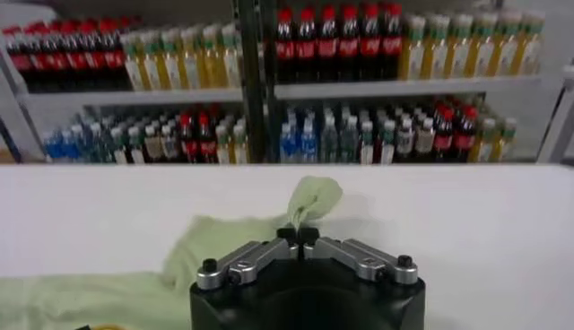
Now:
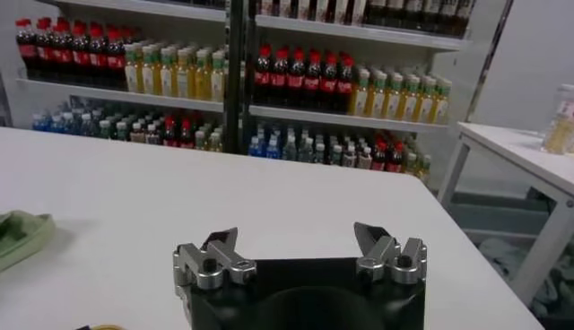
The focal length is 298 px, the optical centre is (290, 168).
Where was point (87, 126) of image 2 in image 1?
[98, 138]
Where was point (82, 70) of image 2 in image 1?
[81, 74]
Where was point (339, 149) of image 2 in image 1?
[391, 126]
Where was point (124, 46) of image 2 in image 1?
[120, 37]
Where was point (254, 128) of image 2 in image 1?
[283, 114]
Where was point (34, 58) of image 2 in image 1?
[30, 70]
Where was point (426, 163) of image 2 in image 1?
[509, 130]
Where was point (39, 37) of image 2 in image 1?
[29, 44]
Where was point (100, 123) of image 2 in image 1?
[112, 132]
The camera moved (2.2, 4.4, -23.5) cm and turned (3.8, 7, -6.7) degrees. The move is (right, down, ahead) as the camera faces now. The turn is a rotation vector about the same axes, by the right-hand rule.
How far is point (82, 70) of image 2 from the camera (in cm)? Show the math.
Same point in image 1: (81, 74)
Lens distortion: small
Without the rotation = (81, 74) rotated by (-3.8, -7, 6.7) degrees = (40, 60)
Shift in x = 40 − 82 = -42 px
Pixels from centre = 40 − 290 = -250 px
Depth = (focal length × move right − pixels from centre × move ahead) / shift = (298 × 2.2 − (-250) × (-23.5)) / (-42) = (655.6 − 5875) / (-42) = -5219.4 / (-42) = 124.3 cm
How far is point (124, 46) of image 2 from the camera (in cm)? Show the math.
Same point in image 1: (120, 37)
Lens distortion: small
Without the rotation = (120, 37) rotated by (-3.8, -7, 6.7) degrees = (91, 29)
Shift in x = 91 − 124 = -33 px
Pixels from centre = 91 − 290 = -199 px
Depth = (focal length × move right − pixels from centre × move ahead) / shift = (298 × 2.2 − (-199) × (-23.5)) / (-33) = (655.6 − 4676.5) / (-33) = -4020.9 / (-33) = 121.8 cm
